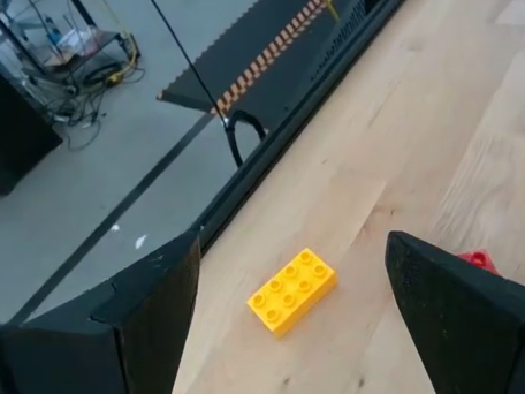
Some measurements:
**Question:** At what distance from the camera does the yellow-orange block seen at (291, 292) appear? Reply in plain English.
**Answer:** About 0.278m.

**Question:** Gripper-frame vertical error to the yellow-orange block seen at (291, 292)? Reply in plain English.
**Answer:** Looks like 0.111m down.

